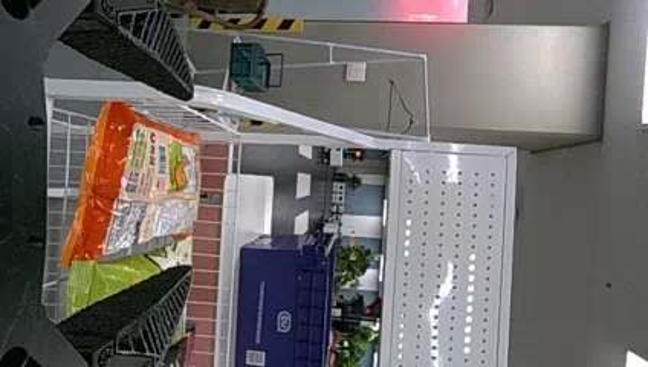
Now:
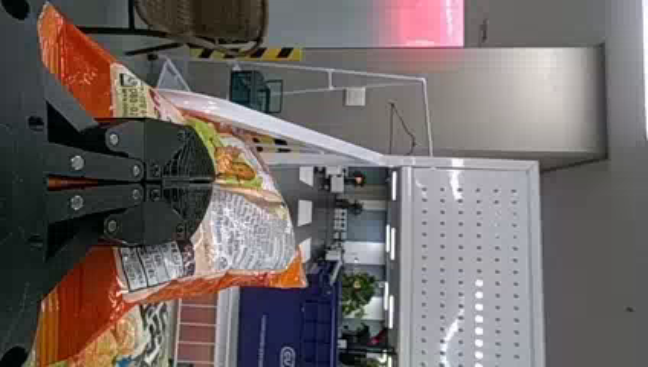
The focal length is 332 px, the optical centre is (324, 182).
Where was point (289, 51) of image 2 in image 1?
[290, 23]
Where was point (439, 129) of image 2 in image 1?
[438, 107]
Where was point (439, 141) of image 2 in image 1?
[438, 118]
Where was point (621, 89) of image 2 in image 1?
[621, 71]
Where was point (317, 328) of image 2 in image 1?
[312, 295]
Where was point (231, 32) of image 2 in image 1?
[231, 2]
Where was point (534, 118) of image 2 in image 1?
[532, 98]
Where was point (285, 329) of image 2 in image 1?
[282, 295]
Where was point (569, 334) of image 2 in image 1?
[551, 307]
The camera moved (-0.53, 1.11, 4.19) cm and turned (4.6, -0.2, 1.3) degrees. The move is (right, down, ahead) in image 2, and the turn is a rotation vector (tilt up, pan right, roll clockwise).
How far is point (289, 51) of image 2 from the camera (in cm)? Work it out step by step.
Match in image 1: (290, 23)
Lens distortion: small
Corrected for the turn = (290, 23) rotated by (-4.6, 0.2, -1.3) degrees = (289, 55)
Shift in y = 55 − 51 = 4 px, too small to triangulate
Depth ≈ 226.5 cm
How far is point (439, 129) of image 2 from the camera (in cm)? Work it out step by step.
Match in image 1: (438, 107)
Lens distortion: small
Corrected for the turn = (438, 107) rotated by (-4.6, 0.2, -1.3) degrees = (436, 132)
Shift in x = 436 − 439 = -3 px, too small to triangulate
Depth ≈ 211.8 cm
